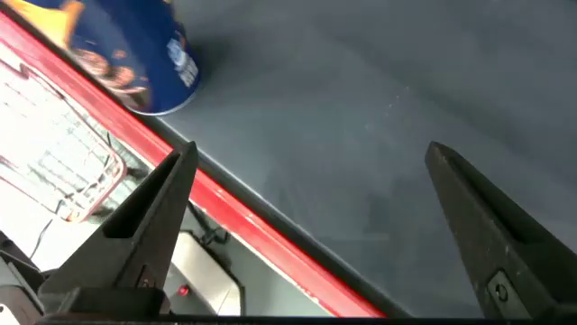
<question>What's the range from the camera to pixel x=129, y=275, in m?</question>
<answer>0.070 m</answer>
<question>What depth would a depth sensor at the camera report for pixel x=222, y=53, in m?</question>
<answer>0.230 m</answer>
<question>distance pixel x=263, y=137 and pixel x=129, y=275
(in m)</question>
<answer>0.146 m</answer>
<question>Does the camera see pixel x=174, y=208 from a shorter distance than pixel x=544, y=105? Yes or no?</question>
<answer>yes</answer>
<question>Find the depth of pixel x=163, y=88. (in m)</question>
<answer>0.189 m</answer>
